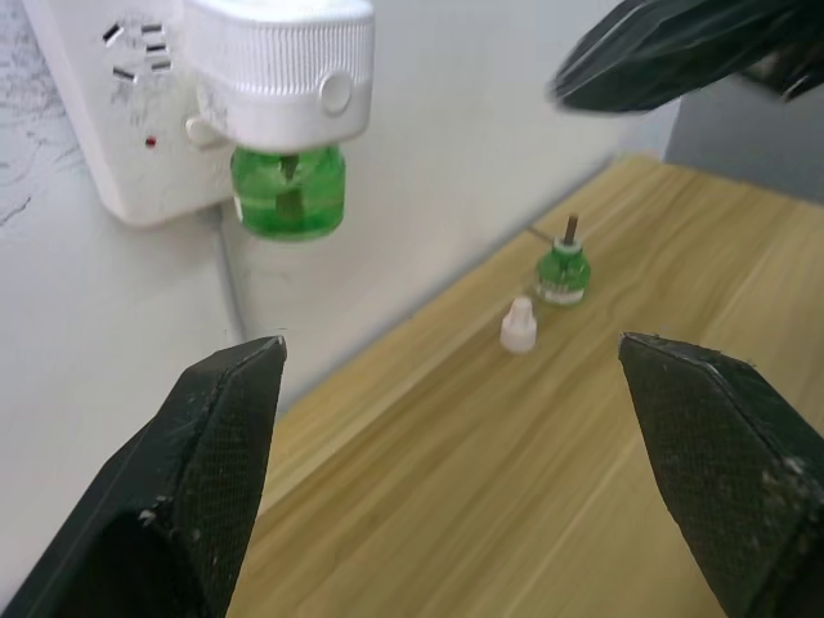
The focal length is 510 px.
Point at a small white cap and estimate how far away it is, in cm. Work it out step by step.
Location: (519, 328)
Edge pixels: (502, 325), (536, 325)
Apparent size = 536 - 502 = 34 px
Real size ≈ 2.5 cm
Distance from the camera = focal length · real size / apparent size = 510 · 2.5 / 34 = 37.5 cm
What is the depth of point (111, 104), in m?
0.167
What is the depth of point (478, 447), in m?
0.343
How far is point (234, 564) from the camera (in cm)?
7.2
